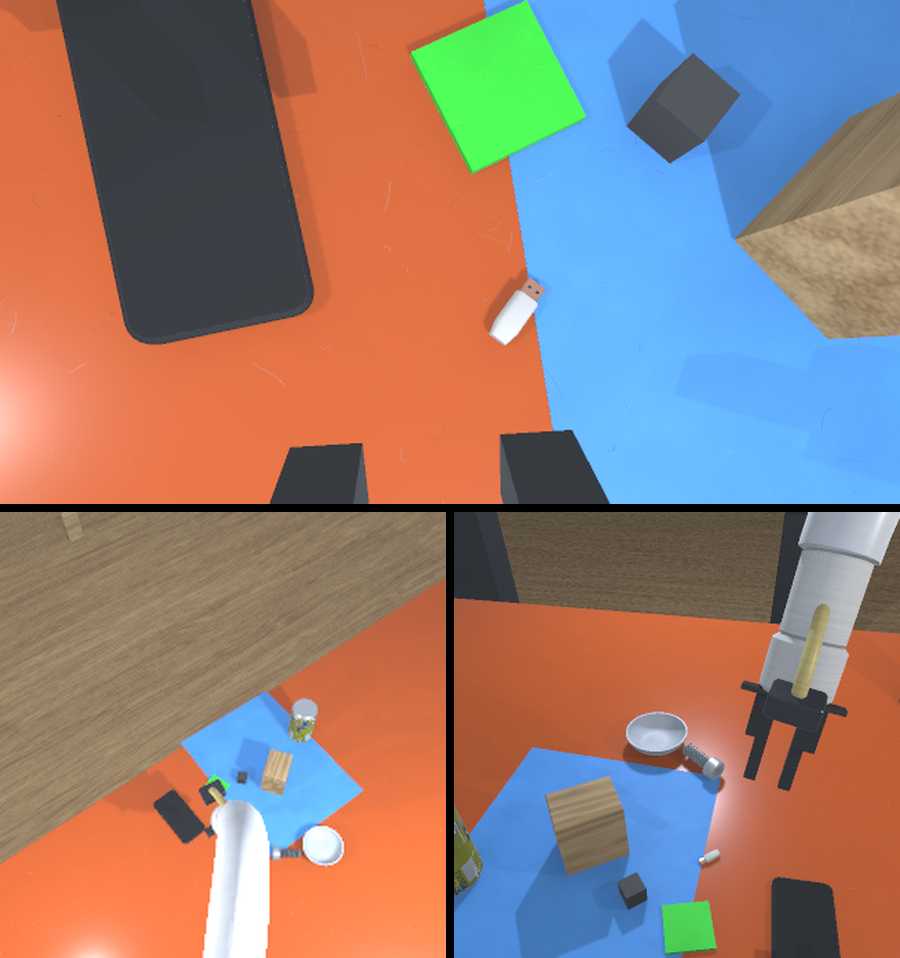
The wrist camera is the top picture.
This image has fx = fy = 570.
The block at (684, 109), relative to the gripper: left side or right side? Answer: right
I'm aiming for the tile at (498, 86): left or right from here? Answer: right
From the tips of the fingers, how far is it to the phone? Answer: 163 millimetres
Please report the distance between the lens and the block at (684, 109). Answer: 215 millimetres
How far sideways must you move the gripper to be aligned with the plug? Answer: right 37 millimetres
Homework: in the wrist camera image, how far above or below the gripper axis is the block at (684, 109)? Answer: up 64 millimetres
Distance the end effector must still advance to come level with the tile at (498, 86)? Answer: 157 millimetres
